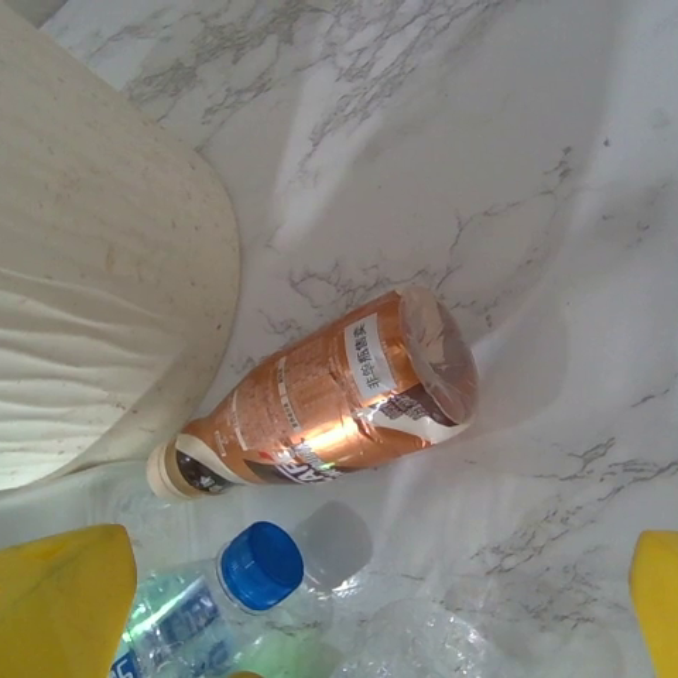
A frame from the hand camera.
hand lateral shift for the blue-capped bottle: 8.2 cm to the left
